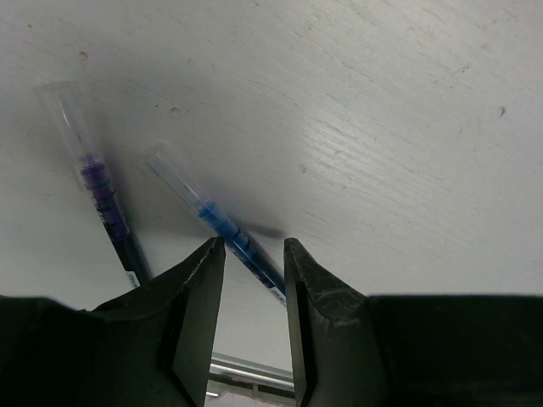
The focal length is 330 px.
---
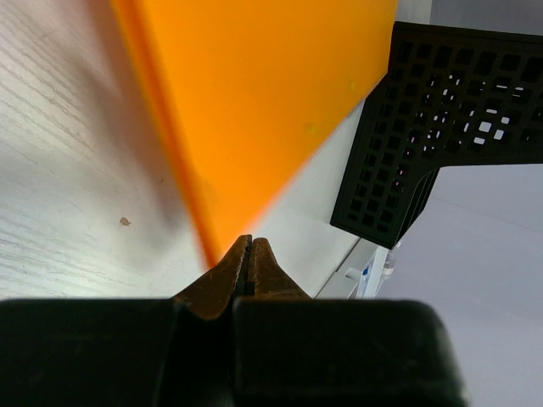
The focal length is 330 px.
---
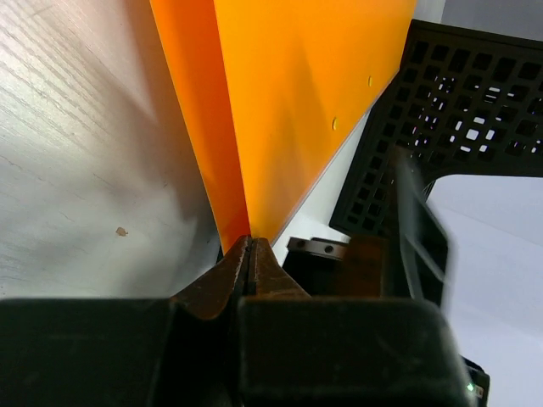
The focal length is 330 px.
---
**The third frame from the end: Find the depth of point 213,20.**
It's about 10.7 centimetres away.

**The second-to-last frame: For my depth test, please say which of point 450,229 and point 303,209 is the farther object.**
It's point 450,229.

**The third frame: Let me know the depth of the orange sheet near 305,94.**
Close to 16.4 centimetres.

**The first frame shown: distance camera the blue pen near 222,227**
14.9 centimetres or so.

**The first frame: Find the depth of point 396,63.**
Depth: 11.6 centimetres.

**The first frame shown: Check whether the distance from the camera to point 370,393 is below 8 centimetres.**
Yes.

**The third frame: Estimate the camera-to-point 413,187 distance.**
Close to 15.0 centimetres.

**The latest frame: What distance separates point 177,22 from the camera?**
Close to 10.5 centimetres.

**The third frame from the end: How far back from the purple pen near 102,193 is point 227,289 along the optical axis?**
The gap is 4.2 centimetres.

